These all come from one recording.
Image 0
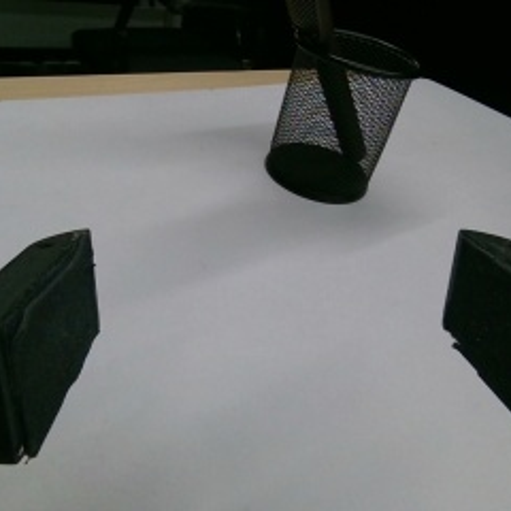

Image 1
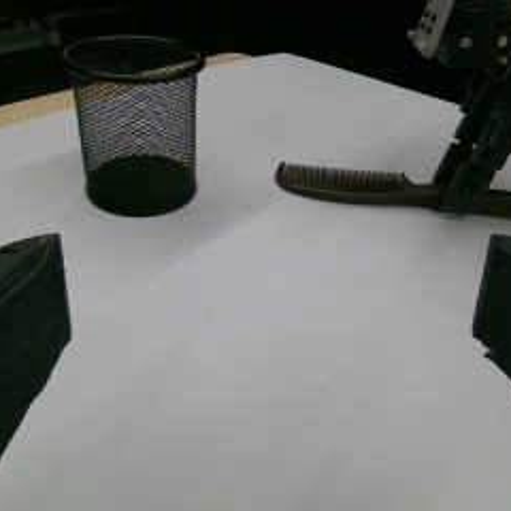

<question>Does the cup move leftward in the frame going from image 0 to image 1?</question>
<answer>yes</answer>
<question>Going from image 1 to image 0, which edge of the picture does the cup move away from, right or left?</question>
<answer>left</answer>
